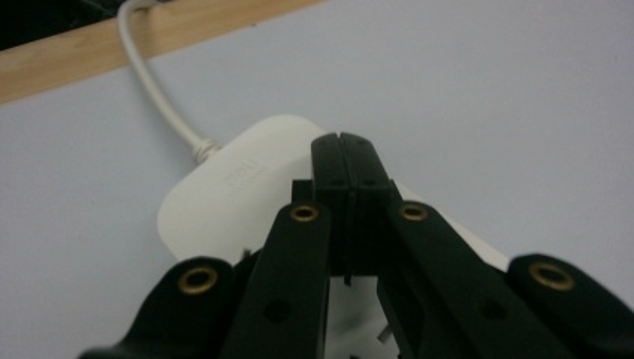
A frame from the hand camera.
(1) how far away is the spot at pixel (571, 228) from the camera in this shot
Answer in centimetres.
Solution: 13.3 cm.
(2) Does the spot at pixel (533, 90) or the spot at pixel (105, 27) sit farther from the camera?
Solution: The spot at pixel (105, 27).
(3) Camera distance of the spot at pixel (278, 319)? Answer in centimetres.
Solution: 5.4 cm.
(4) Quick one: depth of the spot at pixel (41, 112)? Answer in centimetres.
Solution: 18.3 cm.
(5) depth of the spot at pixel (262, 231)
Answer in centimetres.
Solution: 9.8 cm.
